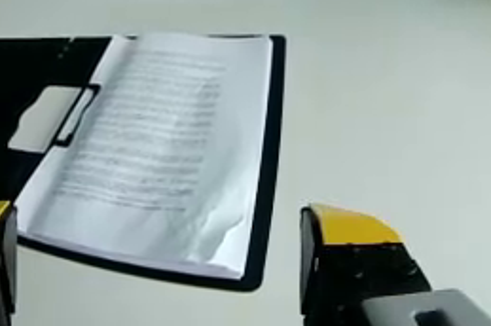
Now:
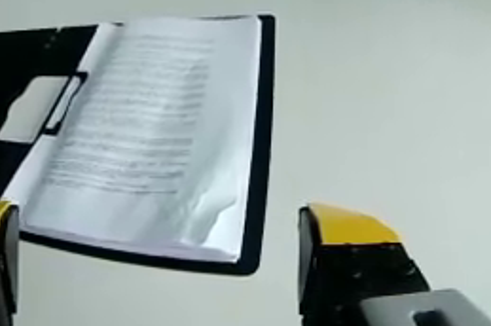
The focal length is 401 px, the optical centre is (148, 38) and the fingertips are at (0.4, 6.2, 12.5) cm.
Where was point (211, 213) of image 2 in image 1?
[218, 231]
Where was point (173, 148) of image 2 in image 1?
[183, 166]
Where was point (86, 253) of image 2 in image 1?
[95, 264]
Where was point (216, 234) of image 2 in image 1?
[223, 251]
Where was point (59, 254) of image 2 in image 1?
[68, 265]
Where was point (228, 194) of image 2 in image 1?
[235, 212]
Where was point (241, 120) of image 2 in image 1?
[250, 140]
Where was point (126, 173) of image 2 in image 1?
[136, 188]
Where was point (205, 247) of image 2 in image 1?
[211, 264]
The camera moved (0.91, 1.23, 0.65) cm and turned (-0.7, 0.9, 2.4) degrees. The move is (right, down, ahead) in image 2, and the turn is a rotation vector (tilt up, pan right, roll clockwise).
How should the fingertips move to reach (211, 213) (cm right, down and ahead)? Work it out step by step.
Match in image 1: (218, 231)
Lens distortion: too large to triangulate
Depth by eye ~ 27.6 cm
Right of the camera ~ 4.7 cm
Down from the camera ~ 13.0 cm
Offset = (right, down, depth) - fingertips = (4.7, 13.0, 27.6) - (0.4, 6.2, 12.5) = (4.3, 6.8, 15.1) cm
Would closing now pinch that exact spot? no
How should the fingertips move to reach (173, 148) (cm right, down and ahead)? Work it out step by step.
Match in image 1: (183, 166)
Lens distortion: too large to triangulate
Depth by eye ~ 34.1 cm
Right of the camera ~ 2.2 cm
Down from the camera ~ 9.6 cm
Offset = (right, down, depth) - fingertips = (2.2, 9.6, 34.1) - (0.4, 6.2, 12.5) = (1.8, 3.4, 21.6) cm
Would closing now pinch that exact spot? no
